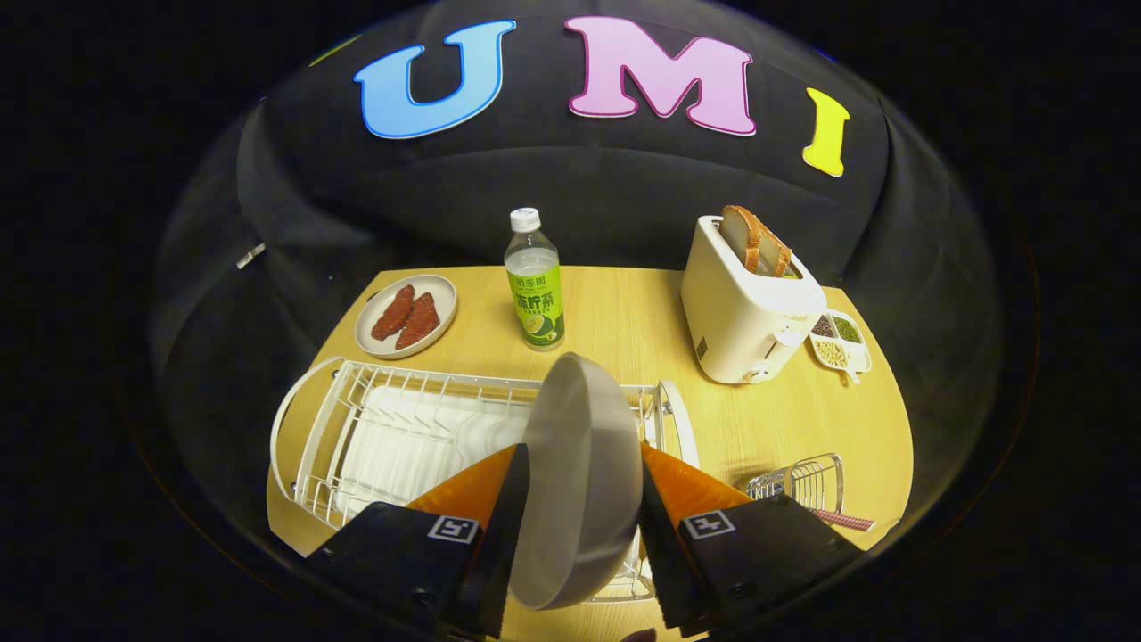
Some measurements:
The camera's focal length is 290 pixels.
Width of the bottle please. Measure in m. -> The bottle is approximately 0.057 m in width.
Please identify which of the toaster and the bottle is nearest the camera. -> The nearer to the camera, of the toaster and the bottle, is the toaster.
distance from camera to the wooden table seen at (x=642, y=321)? Measure in m. -> As far as I can tell, the wooden table is 0.421 m from the camera.
